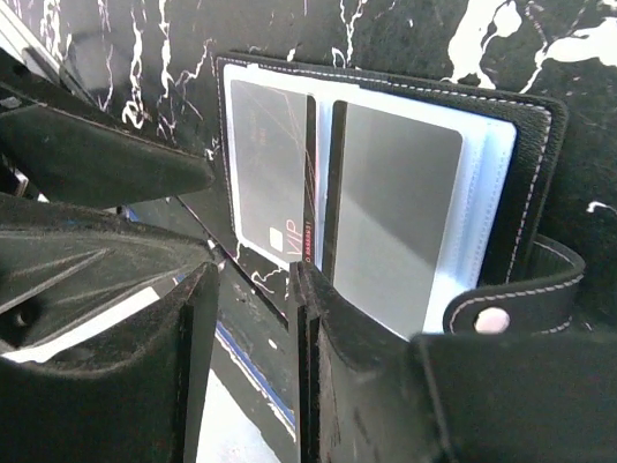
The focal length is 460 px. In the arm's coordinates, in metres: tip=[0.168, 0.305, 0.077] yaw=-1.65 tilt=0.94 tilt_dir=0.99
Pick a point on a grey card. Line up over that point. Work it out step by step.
Grey card: pixel (400, 161)
Going straight down, the gripper lands at: (356, 219)
Offset right in the picture ≈ 0.016 m
Offset up in the picture ≈ 0.029 m
Picture right, in the arm's axes = (cos(yaw), sin(yaw)) = (cos(-1.65), sin(-1.65)) = (-0.079, -0.997)
Picture up, in the arm's axes = (-sin(yaw), cos(yaw)) = (0.997, -0.079)
Move = offset right * picture right + offset up * picture up = 0.016 * (-0.079, -0.997) + 0.029 * (0.997, -0.079) = (0.028, -0.018) m
Target = tip + move = (0.168, 0.305) + (0.028, -0.018) = (0.196, 0.287) m
Length of the move = sqrt(0.028^2 + (-0.018)^2) = 0.033 m
Lined up before the move (within 0.02 m)? 0.033 >= 0.02, so no
